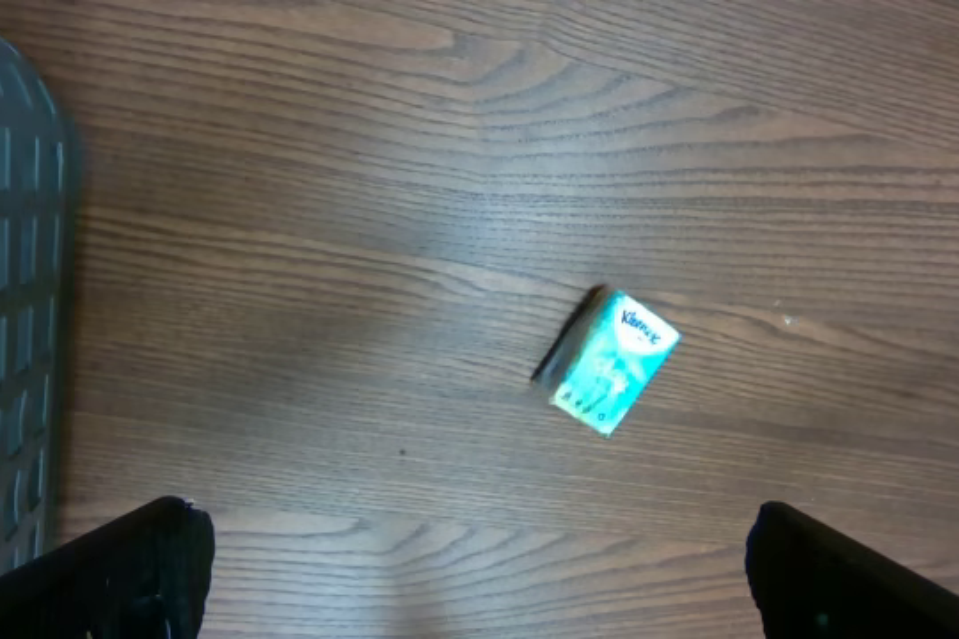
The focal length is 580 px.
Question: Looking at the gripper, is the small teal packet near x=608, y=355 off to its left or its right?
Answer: right

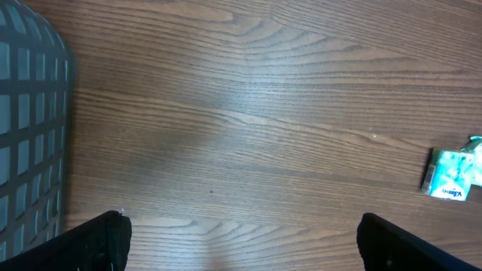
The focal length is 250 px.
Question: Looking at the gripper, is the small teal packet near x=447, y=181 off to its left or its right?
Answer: right

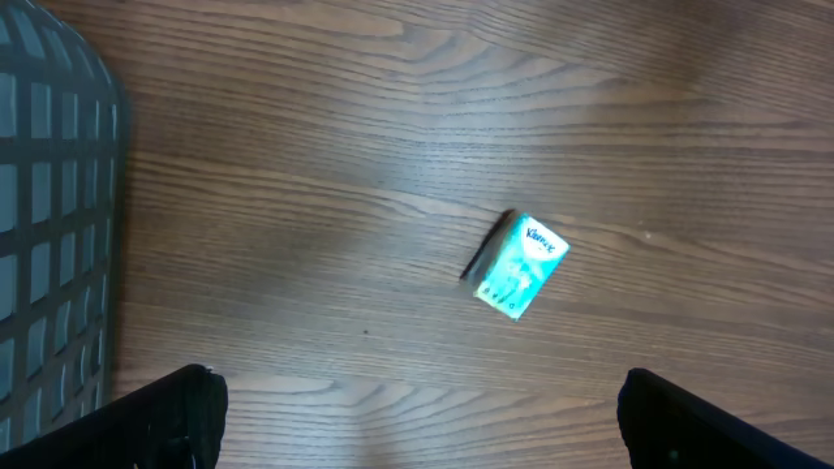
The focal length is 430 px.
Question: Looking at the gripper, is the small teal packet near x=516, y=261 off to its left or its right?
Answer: right

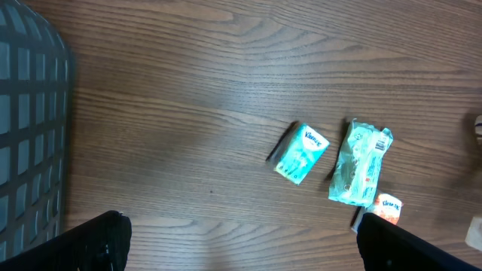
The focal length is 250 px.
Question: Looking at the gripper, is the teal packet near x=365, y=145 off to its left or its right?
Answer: right

